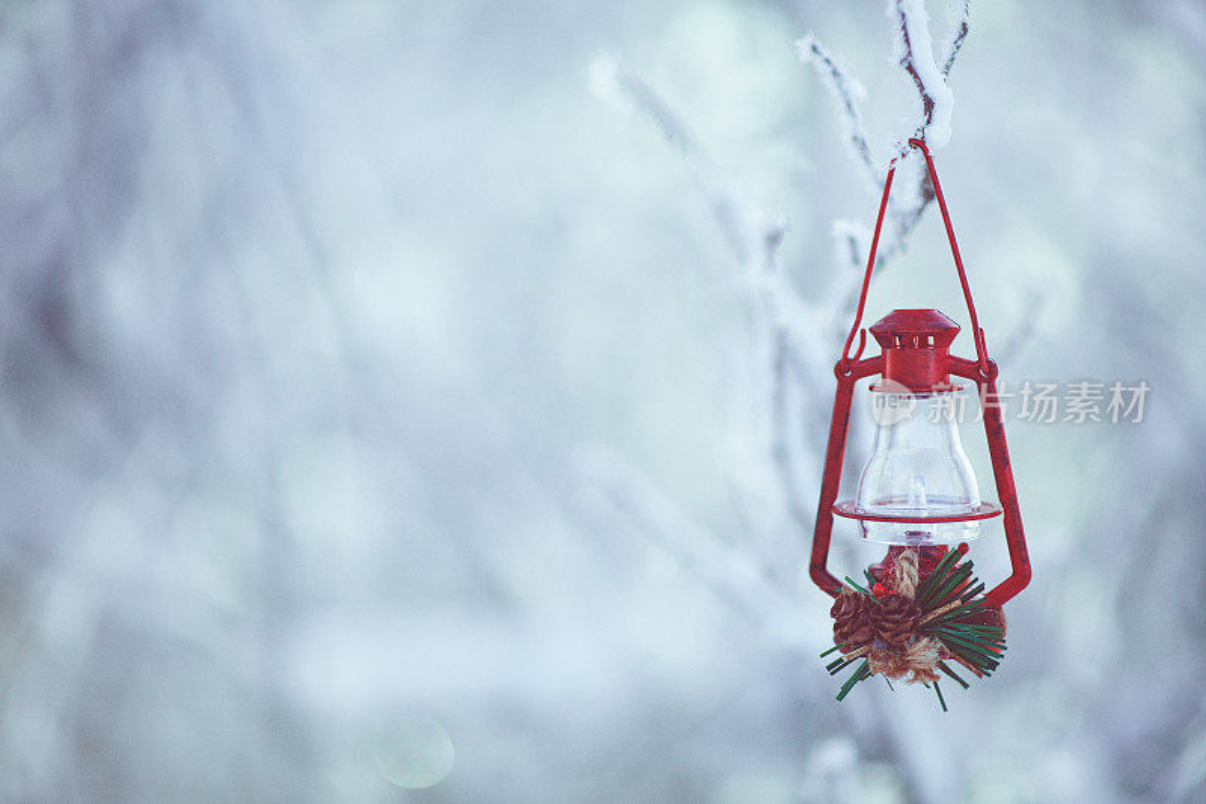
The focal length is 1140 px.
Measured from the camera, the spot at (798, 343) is 397 mm away.
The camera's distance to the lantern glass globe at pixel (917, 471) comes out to 302 mm.
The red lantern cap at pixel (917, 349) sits 290 mm from the camera.
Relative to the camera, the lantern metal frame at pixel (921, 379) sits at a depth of 290 mm.
